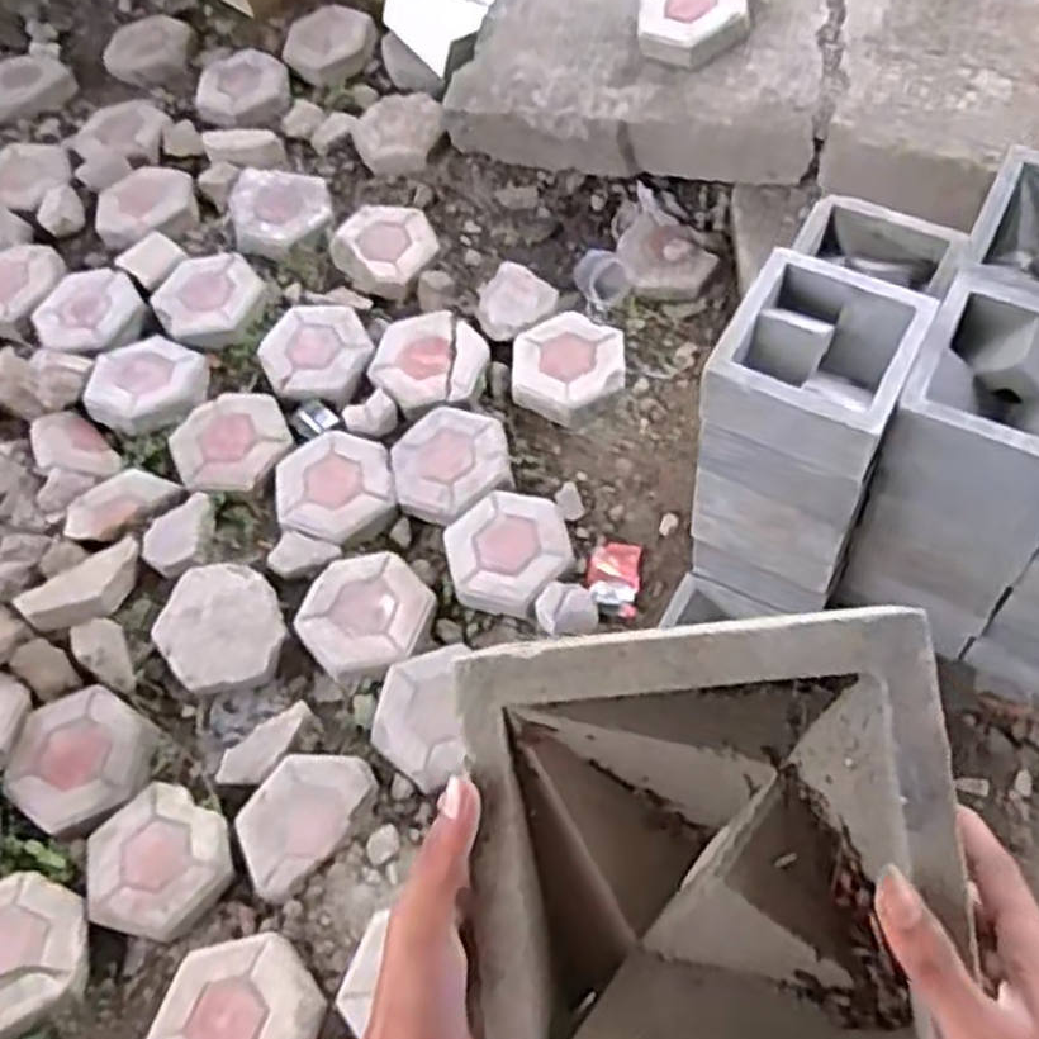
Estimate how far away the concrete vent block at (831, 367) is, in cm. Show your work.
Edge pixels: (849, 271), (784, 457)
Real size ~ 22.4 cm
Apparent size = sqrt((849 - 784)**2 + (457 - 271)**2) = 197 px
Focal length ~ 1000 px
Depth = focal length * real size / apparent size = 1000 * 22.4 / 197 = 113.7 cm
